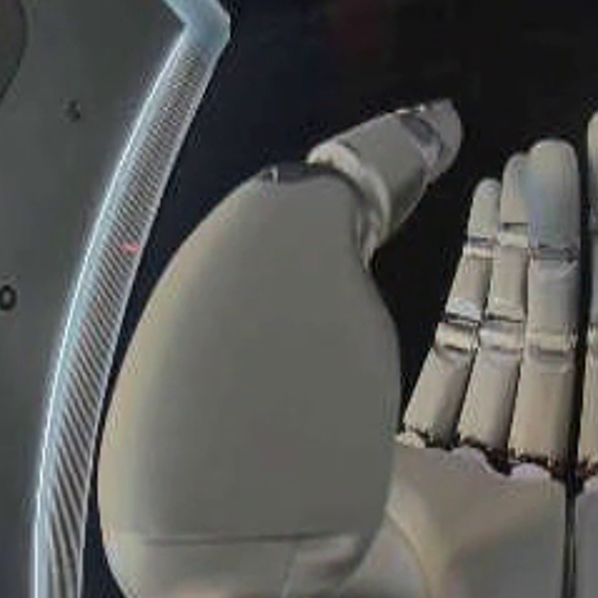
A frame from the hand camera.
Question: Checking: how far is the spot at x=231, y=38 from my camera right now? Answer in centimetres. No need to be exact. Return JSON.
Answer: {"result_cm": 132}

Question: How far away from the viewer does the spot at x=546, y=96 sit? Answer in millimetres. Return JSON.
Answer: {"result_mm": 455}

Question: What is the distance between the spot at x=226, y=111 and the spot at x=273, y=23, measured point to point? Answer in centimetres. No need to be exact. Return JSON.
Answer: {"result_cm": 32}

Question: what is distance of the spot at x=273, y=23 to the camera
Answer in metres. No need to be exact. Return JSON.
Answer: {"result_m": 1.11}

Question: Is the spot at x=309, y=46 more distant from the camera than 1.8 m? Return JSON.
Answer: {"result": false}

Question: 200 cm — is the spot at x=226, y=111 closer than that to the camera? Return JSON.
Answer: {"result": true}

